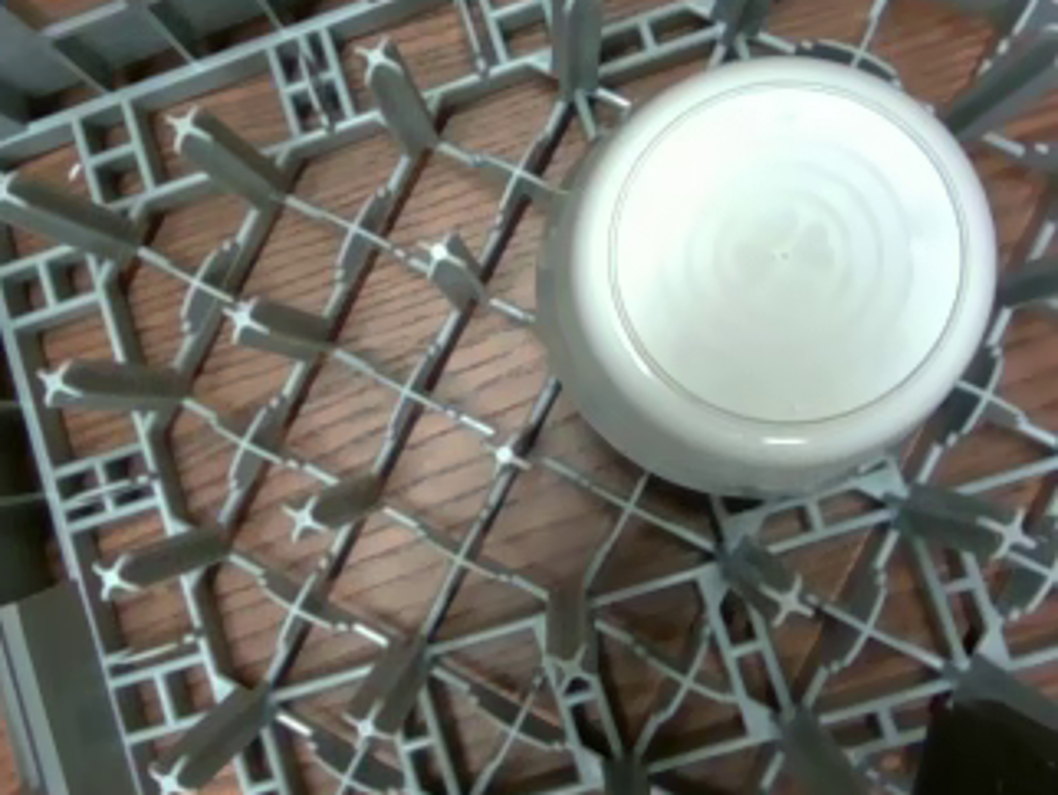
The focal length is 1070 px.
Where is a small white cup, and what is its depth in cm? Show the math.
Location: (767, 284)
Edges: (605, 437), (928, 114)
Span in the image = sqrt((928 - 605)^2 + (437 - 114)^2) = 457 px
Real span: about 11.1 cm
Distance from the camera = focal length * real span / span in the image = 1070 * 11.1 / 457 = 26.0 cm
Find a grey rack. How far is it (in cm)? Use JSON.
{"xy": [583, 724], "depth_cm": 33.4}
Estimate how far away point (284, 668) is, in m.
0.35
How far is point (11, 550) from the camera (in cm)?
33.2
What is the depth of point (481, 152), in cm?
35.6
